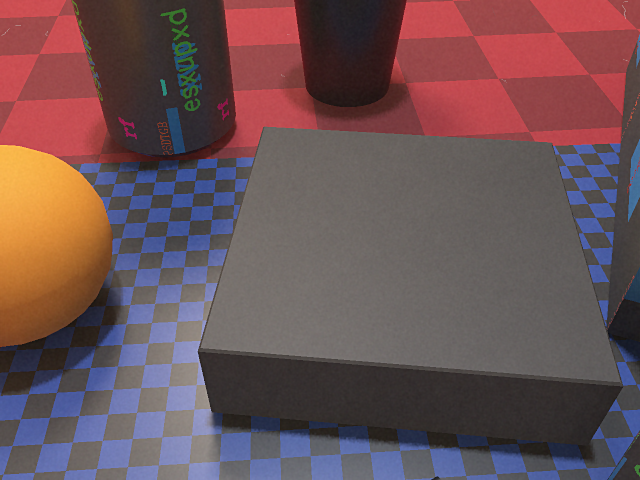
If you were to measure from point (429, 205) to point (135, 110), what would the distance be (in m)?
0.15

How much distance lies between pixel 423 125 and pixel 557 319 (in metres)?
0.17

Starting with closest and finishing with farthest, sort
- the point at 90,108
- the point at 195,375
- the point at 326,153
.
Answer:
the point at 195,375 → the point at 326,153 → the point at 90,108

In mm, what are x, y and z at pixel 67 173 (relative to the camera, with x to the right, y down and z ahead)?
(-88, -23, 216)

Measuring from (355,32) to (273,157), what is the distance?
101 mm

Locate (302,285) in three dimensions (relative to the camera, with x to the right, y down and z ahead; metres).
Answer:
(-0.006, 0.015, 0.205)

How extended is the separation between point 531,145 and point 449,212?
0.194 ft

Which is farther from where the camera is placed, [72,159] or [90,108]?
[90,108]

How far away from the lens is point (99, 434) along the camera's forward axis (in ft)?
0.68

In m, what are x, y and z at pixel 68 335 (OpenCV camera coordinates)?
(-0.095, 0.036, 0.235)

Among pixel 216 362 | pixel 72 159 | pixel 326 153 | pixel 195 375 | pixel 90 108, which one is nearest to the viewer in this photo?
pixel 216 362

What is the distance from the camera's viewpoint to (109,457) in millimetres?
200

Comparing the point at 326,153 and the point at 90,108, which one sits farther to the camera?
the point at 90,108

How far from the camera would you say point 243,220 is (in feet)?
0.75

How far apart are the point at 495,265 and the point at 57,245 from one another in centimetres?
14.5

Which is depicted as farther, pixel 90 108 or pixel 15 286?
pixel 90 108

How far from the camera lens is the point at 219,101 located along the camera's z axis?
30.6cm

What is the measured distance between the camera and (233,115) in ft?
1.07

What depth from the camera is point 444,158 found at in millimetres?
255

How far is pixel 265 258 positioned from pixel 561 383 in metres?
0.10

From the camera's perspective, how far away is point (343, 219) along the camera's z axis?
0.750 ft

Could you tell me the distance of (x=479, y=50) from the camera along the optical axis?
402 mm

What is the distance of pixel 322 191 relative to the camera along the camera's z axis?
9.45 inches
